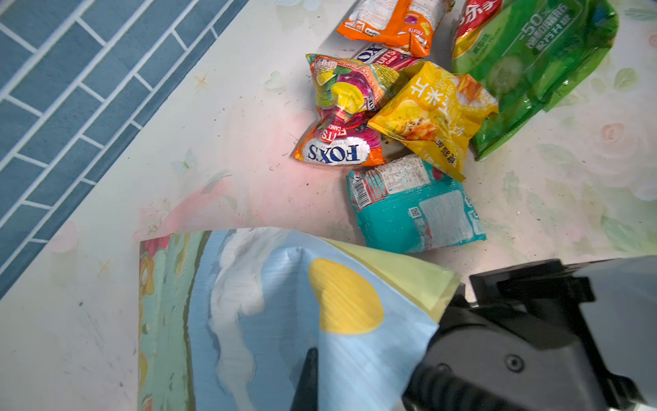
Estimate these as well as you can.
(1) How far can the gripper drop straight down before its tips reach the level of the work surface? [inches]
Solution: 9
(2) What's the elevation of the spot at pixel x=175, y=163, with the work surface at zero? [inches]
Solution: 0
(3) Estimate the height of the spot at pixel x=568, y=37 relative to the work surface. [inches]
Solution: 4
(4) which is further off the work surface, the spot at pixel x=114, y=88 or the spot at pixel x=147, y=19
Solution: spot at pixel x=147, y=19
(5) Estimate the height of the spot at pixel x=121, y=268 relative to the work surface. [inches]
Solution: 0
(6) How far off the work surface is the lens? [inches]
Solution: 13
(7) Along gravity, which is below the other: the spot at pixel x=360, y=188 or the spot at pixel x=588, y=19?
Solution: spot at pixel x=360, y=188
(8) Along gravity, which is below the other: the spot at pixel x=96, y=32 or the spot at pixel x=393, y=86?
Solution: spot at pixel x=393, y=86
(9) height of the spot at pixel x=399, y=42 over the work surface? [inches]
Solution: 2
